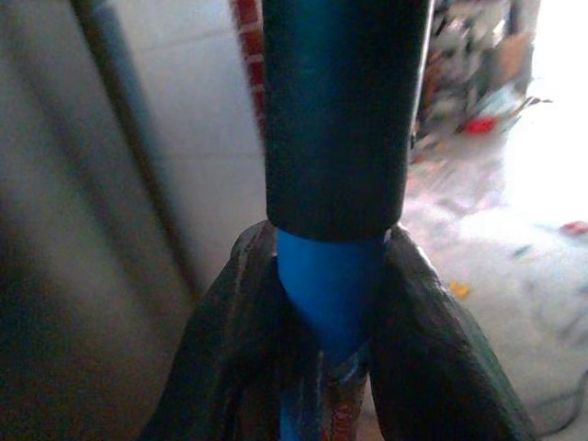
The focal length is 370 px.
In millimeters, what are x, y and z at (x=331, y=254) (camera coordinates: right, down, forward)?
(6, 6, 62)

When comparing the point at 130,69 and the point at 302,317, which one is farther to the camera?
the point at 130,69

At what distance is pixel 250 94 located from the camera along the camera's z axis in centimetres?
70.0

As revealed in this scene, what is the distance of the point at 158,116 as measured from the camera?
84.7 centimetres

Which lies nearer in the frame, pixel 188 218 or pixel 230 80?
pixel 230 80

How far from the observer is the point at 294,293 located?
0.065 meters

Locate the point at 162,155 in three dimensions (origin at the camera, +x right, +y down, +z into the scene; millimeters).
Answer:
(-315, -147, 899)

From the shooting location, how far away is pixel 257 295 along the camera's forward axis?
0.062 m

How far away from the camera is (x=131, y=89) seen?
86.1 cm

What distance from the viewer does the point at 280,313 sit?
0.063 m

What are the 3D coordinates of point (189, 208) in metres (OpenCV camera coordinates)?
(-0.257, -0.022, 0.932)

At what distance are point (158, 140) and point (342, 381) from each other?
900 millimetres

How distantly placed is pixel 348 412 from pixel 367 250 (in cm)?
3.8

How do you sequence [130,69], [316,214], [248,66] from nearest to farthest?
[316,214]
[248,66]
[130,69]

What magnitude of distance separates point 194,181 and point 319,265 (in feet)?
2.815

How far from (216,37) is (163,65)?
171mm

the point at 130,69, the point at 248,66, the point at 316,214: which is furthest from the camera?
the point at 130,69

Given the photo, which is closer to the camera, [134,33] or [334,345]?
[334,345]

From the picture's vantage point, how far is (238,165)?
2.598 feet

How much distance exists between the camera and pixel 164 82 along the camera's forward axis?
79.8 cm

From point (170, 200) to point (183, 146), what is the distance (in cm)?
16.9

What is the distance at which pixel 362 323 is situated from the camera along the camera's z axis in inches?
2.74
